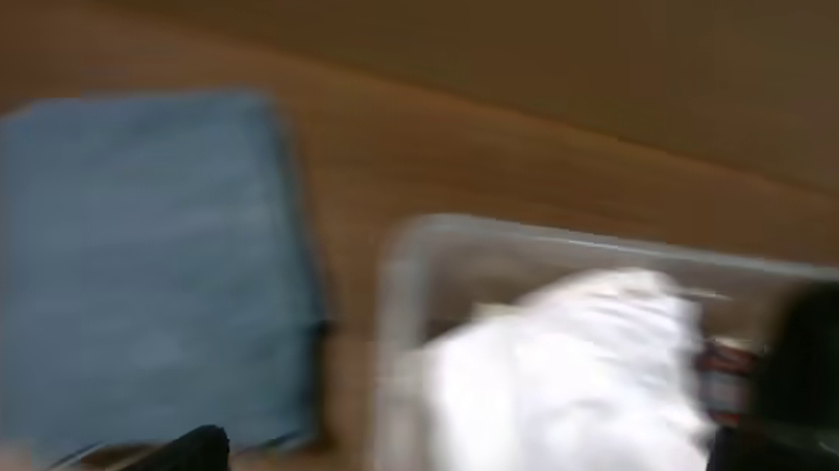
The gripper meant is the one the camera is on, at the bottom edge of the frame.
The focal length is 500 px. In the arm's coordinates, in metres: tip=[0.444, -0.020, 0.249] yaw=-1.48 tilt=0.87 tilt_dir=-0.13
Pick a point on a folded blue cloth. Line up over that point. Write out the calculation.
Folded blue cloth: at (136, 261)
Where the gripper would land: (393, 464)
Offset right in the picture ≈ -0.151 m
Offset up in the picture ≈ 0.113 m
Picture right, in the arm's axes = (cos(yaw), sin(yaw)) = (cos(-1.48), sin(-1.48)) = (0.091, -0.996)
Picture up, in the arm's axes = (-sin(yaw), cos(yaw)) = (0.996, 0.091)
Move = offset right * picture right + offset up * picture up = -0.151 * (0.091, -0.996) + 0.113 * (0.996, 0.091) = (0.099, 0.161) m
New position = tip + move = (0.444, -0.020) + (0.099, 0.161) = (0.543, 0.141) m
Distance to move = sqrt(0.099^2 + 0.161^2) = 0.189 m
Lined up already (within 0.02 m)? 0.189 >= 0.02, so no
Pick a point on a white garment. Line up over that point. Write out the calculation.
White garment: at (580, 380)
Where the gripper would land: (393, 464)
Offset right in the picture ≈ 0.101 m
Offset up in the picture ≈ 0.045 m
Picture right, in the arm's axes = (cos(yaw), sin(yaw)) = (cos(-1.48), sin(-1.48)) = (0.091, -0.996)
Picture up, in the arm's axes = (-sin(yaw), cos(yaw)) = (0.996, 0.091)
Move = offset right * picture right + offset up * picture up = 0.101 * (0.091, -0.996) + 0.045 * (0.996, 0.091) = (0.054, -0.097) m
New position = tip + move = (0.444, -0.020) + (0.054, -0.097) = (0.498, -0.117) m
Distance to move = sqrt(0.054^2 + (-0.097)^2) = 0.111 m
Lined up already (within 0.02 m)? 0.111 >= 0.02, so no
